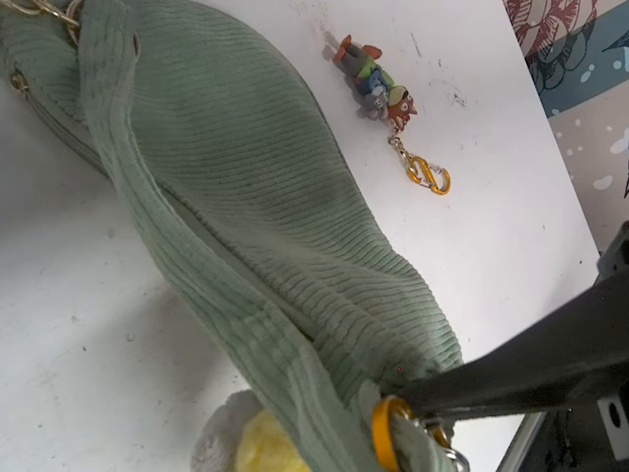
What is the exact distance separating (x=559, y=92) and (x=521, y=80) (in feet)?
0.381

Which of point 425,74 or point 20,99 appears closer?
point 20,99

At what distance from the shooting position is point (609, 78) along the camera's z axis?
0.575 meters

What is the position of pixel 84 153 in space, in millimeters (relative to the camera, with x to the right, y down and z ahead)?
(-106, -36, 250)

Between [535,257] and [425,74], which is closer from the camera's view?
[425,74]

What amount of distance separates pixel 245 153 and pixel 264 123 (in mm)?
23

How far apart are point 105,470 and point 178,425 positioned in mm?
34

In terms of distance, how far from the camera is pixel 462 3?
0.506 metres

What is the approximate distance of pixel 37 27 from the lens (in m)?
0.243

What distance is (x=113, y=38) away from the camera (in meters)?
0.244

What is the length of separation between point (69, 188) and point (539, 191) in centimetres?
47.7

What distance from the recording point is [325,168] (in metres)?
0.303

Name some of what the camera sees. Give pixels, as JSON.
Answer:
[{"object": "sage-green ribbed bag", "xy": [231, 177]}]

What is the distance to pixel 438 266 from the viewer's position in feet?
1.280

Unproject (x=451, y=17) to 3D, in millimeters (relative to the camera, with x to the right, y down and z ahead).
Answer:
(147, -217, 488)

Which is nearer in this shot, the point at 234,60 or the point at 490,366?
the point at 490,366

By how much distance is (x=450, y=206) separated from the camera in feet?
1.371

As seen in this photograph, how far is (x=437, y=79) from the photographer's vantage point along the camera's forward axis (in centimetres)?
44.9
